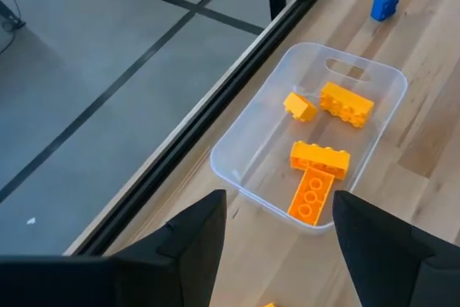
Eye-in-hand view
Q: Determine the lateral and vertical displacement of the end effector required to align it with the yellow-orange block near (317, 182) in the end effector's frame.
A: 5.4 cm right; 7.7 cm down
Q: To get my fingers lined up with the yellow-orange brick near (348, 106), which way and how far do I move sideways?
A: 9.9 cm right
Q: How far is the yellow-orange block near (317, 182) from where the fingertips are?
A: About 20.6 cm
